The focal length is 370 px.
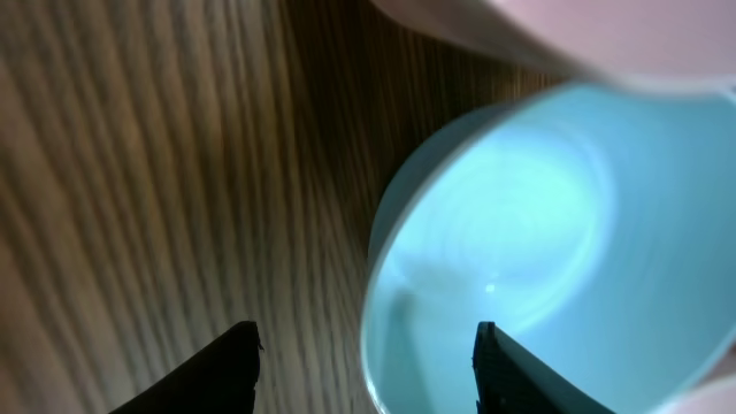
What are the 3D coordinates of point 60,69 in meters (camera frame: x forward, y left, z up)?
(0.097, 0.081, 0.036)

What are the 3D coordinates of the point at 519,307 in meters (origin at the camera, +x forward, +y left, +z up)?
(0.154, -0.062, -0.041)

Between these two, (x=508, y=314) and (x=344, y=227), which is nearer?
(x=344, y=227)

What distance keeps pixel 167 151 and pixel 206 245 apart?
0.106ft

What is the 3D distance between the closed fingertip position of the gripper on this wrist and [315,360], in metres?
0.06

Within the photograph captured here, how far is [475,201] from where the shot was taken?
134 mm

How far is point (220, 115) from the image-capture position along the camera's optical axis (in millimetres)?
109

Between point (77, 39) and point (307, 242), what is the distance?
84 millimetres

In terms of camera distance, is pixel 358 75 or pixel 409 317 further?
pixel 409 317

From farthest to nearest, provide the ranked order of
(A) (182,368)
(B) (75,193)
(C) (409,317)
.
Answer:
(C) (409,317)
(B) (75,193)
(A) (182,368)

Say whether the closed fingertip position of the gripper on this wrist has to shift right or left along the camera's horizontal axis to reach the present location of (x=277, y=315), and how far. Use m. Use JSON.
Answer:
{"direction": "left", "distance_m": 0.032}

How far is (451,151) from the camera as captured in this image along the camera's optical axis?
12.0 cm

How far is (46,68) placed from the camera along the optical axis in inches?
3.80

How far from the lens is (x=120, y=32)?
0.317ft

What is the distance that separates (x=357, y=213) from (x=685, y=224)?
0.350 ft

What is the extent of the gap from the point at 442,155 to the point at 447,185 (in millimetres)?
13

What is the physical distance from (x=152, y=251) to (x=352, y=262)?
0.07 meters

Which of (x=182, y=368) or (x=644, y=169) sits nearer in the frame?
(x=182, y=368)

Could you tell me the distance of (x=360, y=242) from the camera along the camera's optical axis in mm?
132

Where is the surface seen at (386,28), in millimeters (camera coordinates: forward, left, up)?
(109, -5, 52)

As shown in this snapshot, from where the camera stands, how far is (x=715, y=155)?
0.333ft

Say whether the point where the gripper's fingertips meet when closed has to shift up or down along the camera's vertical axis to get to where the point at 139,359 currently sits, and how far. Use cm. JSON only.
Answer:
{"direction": "down", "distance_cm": 2.1}

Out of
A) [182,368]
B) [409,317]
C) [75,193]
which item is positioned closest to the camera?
[182,368]

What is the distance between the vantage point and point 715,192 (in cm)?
10.8

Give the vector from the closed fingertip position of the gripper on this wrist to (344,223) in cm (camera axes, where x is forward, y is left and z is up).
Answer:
(3.3, 0.7, 2.8)

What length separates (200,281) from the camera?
0.13 m

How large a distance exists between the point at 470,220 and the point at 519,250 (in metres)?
0.03
